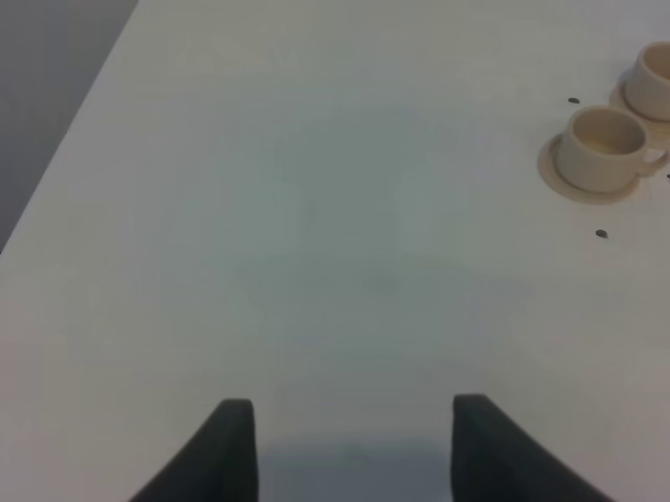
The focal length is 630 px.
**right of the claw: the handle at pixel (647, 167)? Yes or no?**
Yes.

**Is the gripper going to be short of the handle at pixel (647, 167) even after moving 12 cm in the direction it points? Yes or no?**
Yes.

